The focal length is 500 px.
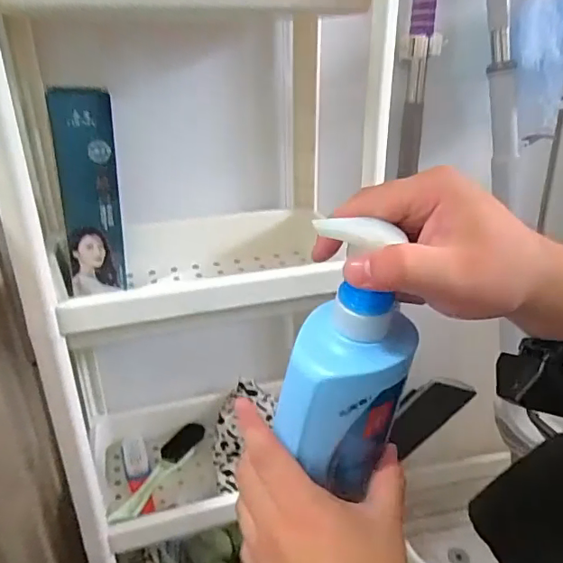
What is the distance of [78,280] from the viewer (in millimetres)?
598

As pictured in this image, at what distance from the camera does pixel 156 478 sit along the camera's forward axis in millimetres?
732

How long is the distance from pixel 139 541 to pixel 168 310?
0.313m

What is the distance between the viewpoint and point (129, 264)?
0.661 metres

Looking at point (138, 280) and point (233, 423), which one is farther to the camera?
point (233, 423)

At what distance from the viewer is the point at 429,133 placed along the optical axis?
754 millimetres

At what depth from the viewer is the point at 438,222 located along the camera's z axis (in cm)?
27.1

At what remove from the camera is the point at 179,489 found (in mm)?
723

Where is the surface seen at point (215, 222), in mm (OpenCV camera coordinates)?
(-93, -83, 706)

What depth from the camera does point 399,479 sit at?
336mm

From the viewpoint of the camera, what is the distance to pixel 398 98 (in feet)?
2.424

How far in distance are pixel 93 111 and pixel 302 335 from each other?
35.9 centimetres

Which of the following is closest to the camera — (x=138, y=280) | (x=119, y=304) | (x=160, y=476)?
(x=119, y=304)

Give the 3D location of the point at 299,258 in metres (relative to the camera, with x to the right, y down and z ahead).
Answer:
(0.025, -0.033, 0.723)

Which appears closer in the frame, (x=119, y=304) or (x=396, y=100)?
(x=119, y=304)

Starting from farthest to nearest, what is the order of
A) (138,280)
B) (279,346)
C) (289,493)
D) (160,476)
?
1. (279,346)
2. (160,476)
3. (138,280)
4. (289,493)

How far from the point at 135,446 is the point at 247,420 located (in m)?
0.529

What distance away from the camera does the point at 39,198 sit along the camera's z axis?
0.612 metres

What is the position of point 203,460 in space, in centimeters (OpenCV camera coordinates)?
(-11.9, 27.4, 77.0)

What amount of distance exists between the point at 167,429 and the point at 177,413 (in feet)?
0.092

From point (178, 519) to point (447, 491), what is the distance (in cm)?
63.8

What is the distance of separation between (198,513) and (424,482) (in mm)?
576

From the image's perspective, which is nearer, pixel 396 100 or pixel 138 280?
pixel 138 280
